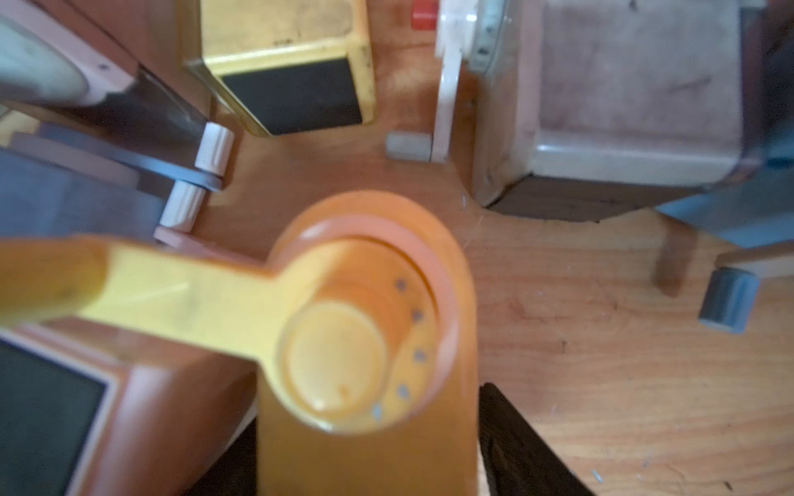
| the yellow sharpener at (279, 56) horizontal offset from tool tip | Left by 3.4 cm |
| the yellow sharpener at (279, 56) forward separation from the jaw tips along the gripper's axis | 3.6 cm |
